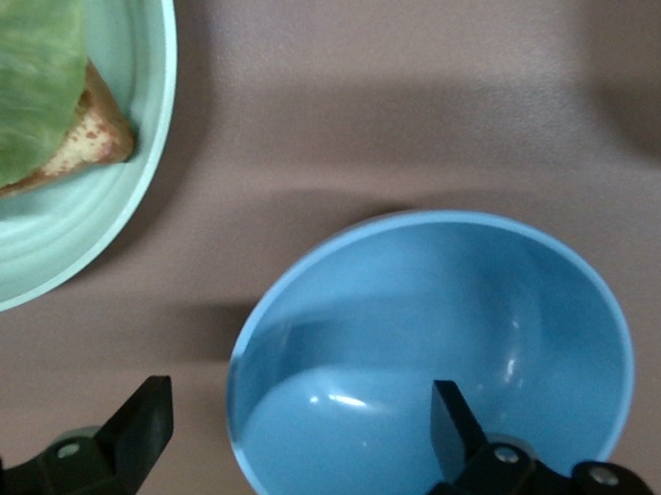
> Suppose you stand behind the camera facing the same way. Which shoulder, left or right, is the green plate @ 26,242 farther from?
a: left b: right
b: right
> To push the green plate @ 26,242 off the nearer of the photo's left and right edges, which side of it do I poke, left or right?
a: left b: right
b: right
